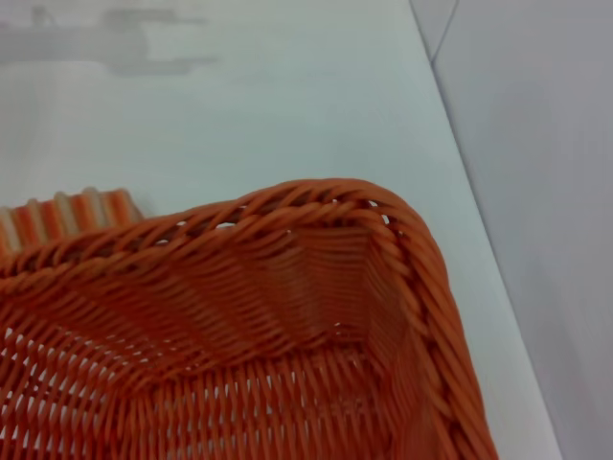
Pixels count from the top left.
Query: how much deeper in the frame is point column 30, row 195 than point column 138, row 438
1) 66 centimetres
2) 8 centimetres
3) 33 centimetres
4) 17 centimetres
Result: 2) 8 centimetres
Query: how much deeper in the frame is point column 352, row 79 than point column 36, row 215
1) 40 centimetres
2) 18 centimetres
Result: 2) 18 centimetres
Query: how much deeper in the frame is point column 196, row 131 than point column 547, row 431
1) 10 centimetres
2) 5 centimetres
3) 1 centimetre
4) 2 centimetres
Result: 1) 10 centimetres
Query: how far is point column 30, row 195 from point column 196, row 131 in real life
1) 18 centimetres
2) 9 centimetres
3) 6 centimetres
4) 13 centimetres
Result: 4) 13 centimetres
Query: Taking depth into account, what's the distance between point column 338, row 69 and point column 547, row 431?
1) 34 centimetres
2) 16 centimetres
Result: 1) 34 centimetres
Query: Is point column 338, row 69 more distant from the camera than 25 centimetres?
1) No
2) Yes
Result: 2) Yes
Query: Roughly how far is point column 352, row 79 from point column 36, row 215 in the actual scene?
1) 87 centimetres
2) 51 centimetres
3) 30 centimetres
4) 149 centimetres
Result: 3) 30 centimetres
